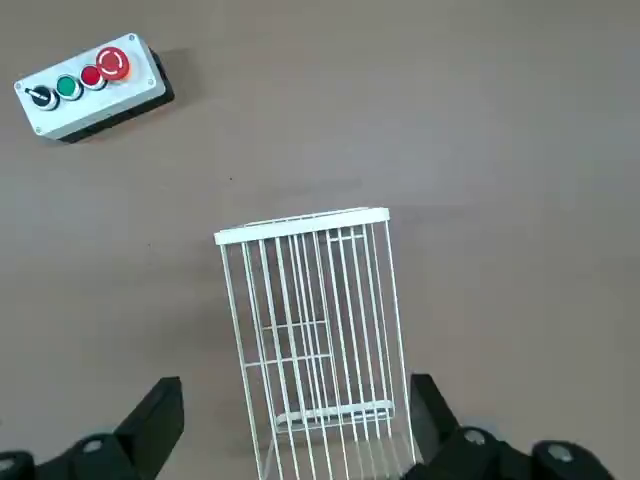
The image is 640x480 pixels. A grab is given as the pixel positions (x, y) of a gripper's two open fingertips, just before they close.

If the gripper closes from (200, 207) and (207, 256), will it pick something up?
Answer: No

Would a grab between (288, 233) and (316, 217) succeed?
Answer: No

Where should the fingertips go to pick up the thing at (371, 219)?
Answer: [[300, 208], [304, 241]]

